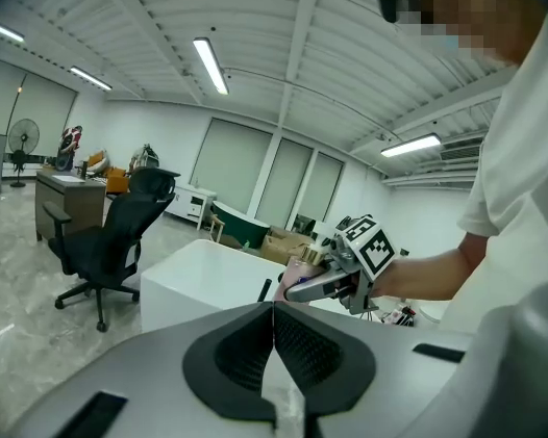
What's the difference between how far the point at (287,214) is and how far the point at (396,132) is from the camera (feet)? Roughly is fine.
6

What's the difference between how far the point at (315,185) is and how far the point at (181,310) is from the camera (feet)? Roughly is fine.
10

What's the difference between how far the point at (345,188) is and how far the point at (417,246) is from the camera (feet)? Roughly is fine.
3

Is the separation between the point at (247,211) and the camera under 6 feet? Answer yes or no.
No

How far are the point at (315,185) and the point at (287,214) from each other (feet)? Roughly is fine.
3

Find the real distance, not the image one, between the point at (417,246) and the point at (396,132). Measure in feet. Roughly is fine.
7

